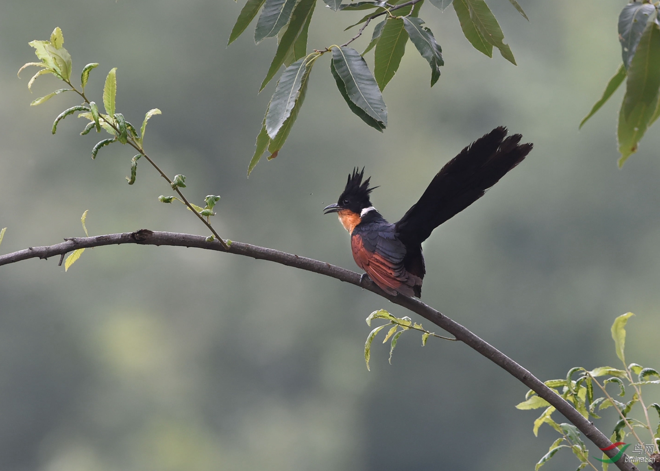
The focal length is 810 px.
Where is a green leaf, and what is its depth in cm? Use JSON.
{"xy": [294, 114], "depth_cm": 84.5}
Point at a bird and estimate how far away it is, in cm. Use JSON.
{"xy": [424, 215], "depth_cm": 115.3}
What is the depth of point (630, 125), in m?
0.649
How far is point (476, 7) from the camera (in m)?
0.899
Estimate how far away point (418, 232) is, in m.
1.208
